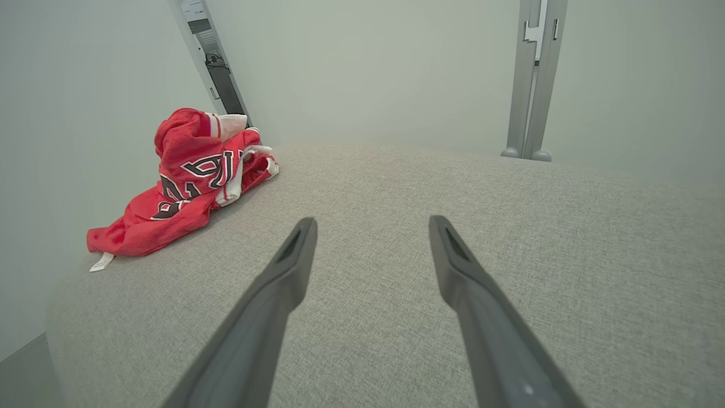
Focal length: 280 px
camera-to-garment at 187,181 distance: 338 mm.
distance point 180,361 to the garment at 187,181: 209 mm.
point 627,176 distance from lens: 302 mm.
range to point 606,181: 293 mm.
sensor-to-point 655,33 distance: 421 mm.
